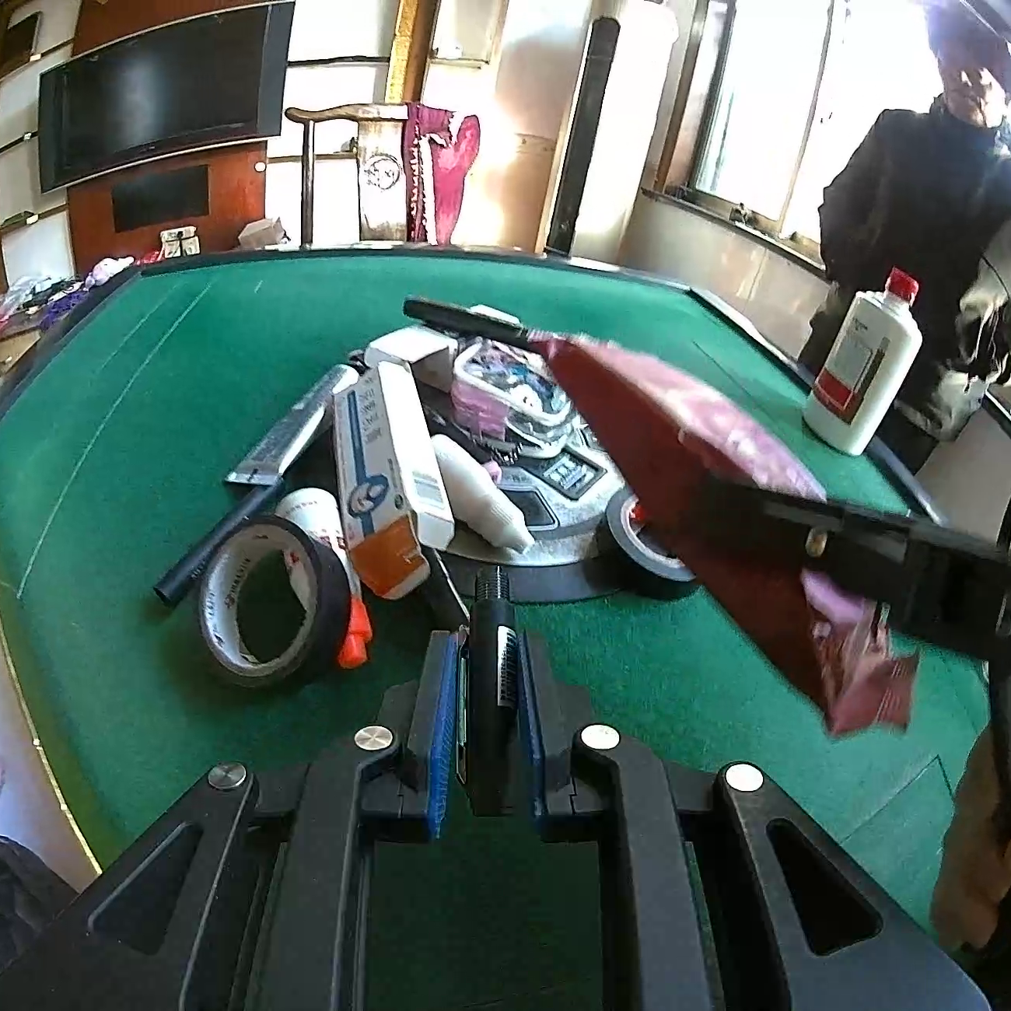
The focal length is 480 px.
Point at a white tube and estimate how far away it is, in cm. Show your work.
Position in the image: (478, 489)
Edges: (430, 442), (518, 553)
Apparent span = √((518 - 430)² + (553 - 442)²) = 142 px
Actual span ≈ 6.2 cm
Distance from the camera = focal length × actual span / apparent span = 480 × 6.2 / 142 = 21.0 cm
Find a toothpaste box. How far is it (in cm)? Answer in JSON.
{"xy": [385, 466], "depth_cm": 18.3}
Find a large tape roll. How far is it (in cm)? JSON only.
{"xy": [261, 613], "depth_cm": 17.1}
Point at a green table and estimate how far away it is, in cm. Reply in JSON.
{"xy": [128, 435], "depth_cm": 23.2}
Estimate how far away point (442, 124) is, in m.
0.83
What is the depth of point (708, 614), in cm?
20.3
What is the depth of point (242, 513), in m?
0.19
